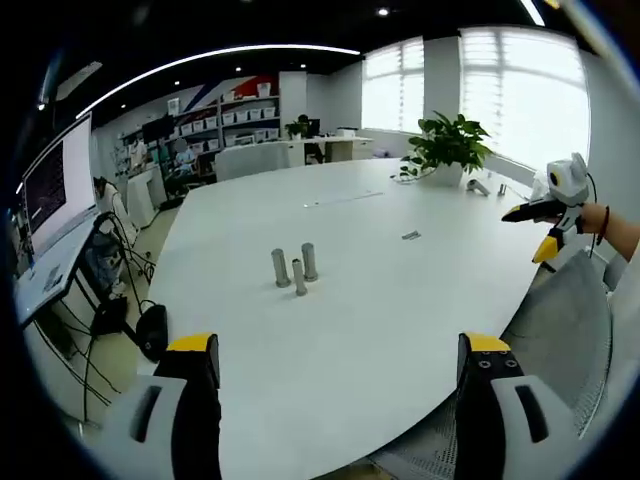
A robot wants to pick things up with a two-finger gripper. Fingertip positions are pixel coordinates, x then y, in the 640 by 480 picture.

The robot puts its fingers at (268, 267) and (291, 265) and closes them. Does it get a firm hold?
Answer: Yes

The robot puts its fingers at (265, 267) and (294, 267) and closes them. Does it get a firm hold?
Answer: Yes

